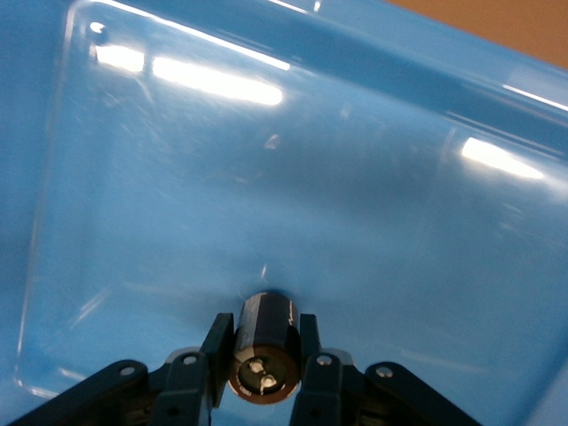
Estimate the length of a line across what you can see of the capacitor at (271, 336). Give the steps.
Actual span ≈ 5.1 cm
Edge pixels: (259, 404), (279, 293)
Span in the image = √((279 − 259)² + (404 − 293)²) = 113 px
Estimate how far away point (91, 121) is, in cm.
15.8
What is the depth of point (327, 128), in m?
0.156
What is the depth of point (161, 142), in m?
0.160
